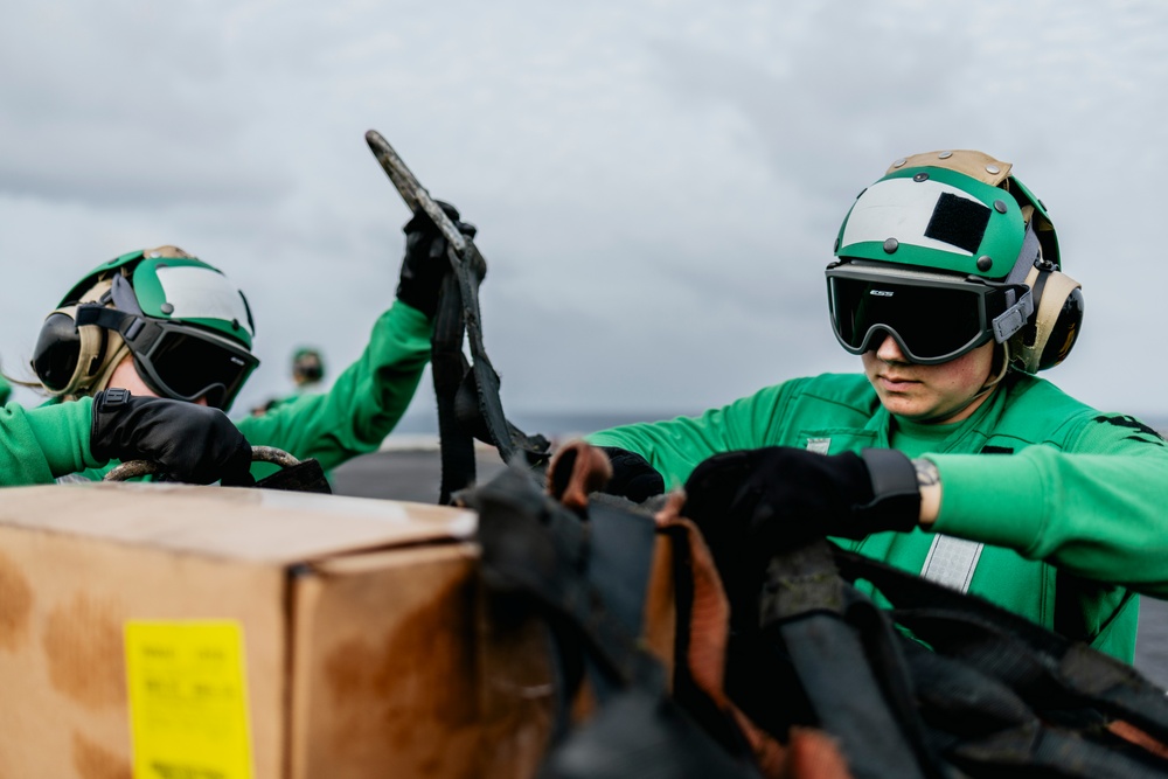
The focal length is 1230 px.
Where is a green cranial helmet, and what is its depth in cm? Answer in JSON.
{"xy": [953, 265], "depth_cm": 115.7}
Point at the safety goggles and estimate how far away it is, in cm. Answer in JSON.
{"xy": [920, 310], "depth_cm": 117.7}
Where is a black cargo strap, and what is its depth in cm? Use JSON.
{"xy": [446, 347], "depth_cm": 121.6}
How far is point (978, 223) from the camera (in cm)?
116.4
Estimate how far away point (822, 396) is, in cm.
134.4
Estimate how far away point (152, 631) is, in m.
0.730
